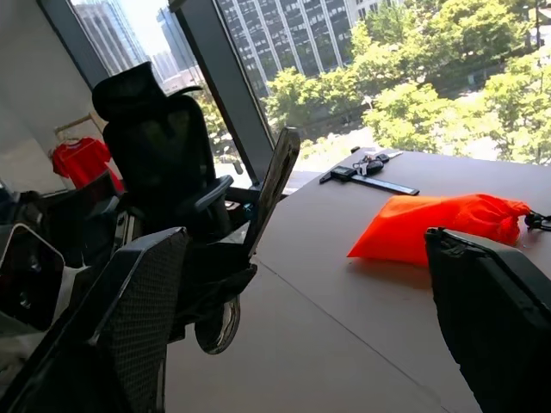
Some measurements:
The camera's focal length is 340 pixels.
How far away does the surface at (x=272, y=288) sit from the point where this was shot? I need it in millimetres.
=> Somewhere near 499 millimetres.
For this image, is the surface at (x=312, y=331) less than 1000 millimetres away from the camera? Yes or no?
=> yes
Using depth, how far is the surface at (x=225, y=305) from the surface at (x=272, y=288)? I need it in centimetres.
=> Best guess: 31.9 centimetres.
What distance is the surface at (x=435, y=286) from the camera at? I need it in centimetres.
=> Close to 9.3 centimetres.
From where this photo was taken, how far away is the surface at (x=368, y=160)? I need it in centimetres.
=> About 73.5 centimetres from the camera.
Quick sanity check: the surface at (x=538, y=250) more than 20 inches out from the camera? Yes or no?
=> no
